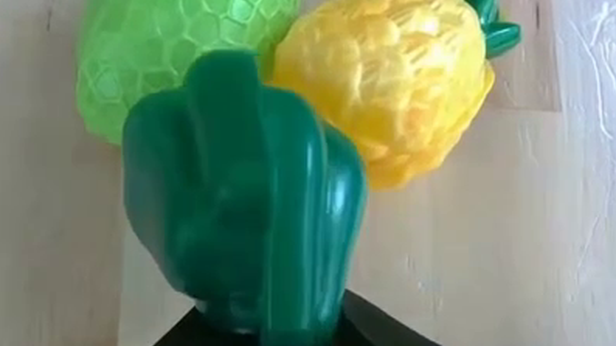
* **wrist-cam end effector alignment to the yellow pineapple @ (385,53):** right by 2.0 centimeters, then up by 5.1 centimeters
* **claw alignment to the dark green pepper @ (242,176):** left by 1.0 centimeters, then up by 3.6 centimeters
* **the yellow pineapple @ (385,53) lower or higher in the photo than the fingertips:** higher
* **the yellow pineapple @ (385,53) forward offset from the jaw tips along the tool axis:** 1.5 centimeters
